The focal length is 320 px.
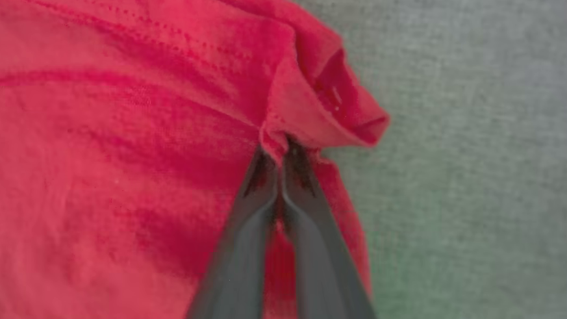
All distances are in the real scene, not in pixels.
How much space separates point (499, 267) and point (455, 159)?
0.037 metres

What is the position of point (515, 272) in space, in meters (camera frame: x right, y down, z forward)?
(0.071, 0.034, 0.100)

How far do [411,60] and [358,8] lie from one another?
0.021 meters

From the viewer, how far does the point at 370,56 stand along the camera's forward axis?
9.1 cm

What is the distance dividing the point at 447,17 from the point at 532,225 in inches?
2.60

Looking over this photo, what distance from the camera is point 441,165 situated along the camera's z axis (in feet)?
0.314

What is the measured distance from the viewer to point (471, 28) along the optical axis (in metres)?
0.085

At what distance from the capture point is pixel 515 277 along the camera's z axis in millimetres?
100

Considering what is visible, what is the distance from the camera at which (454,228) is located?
0.099 meters

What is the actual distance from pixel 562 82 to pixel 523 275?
2.30 inches

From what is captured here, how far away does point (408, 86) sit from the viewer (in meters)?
0.091

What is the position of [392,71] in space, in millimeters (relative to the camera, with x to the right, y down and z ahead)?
(32, -26, 91)

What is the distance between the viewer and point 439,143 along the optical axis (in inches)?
3.70

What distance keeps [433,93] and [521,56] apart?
0.97 inches

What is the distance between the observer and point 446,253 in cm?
10.0

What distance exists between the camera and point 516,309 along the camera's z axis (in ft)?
0.340

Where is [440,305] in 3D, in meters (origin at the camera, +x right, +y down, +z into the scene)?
(0.049, 0.045, 0.104)

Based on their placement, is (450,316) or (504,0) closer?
(504,0)
